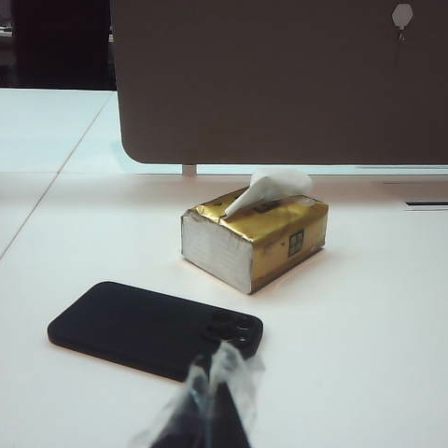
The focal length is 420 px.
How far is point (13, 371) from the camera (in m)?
0.309
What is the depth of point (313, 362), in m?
0.334
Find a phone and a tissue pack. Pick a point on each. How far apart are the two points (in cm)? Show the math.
Phone: at (154, 329), depth: about 34.2 cm
Tissue pack: at (255, 238), depth: about 38.9 cm
Offset in the image plane: about 10.9 cm
Depth offset = 38.9 - 34.2 = 4.7 cm
Straight-line distance = sqrt(offset in the image plane^2 + depth offset^2) = sqrt(10.9^2 + 4.7^2) = 11.9 cm
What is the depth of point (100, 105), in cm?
110.6
